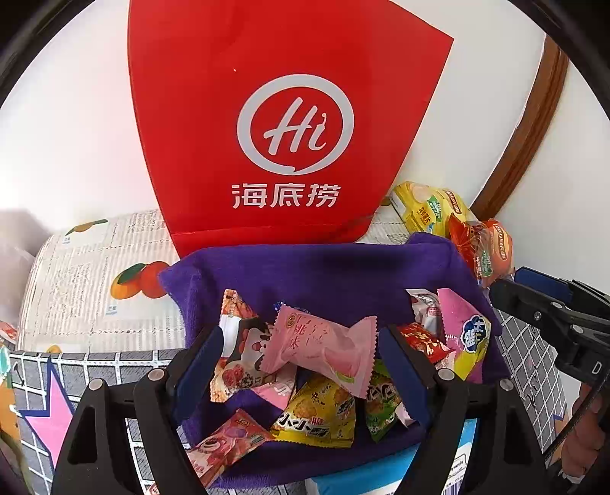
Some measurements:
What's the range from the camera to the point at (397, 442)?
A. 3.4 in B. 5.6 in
B.
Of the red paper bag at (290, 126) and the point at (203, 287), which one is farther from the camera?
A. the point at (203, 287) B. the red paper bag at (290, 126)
A.
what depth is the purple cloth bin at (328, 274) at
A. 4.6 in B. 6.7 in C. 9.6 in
C.
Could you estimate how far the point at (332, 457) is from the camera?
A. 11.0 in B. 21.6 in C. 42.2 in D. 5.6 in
D.
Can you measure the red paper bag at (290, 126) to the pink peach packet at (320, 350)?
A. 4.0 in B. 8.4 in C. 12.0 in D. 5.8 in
D.
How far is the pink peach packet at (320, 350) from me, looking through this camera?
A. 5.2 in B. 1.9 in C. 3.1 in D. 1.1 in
A.
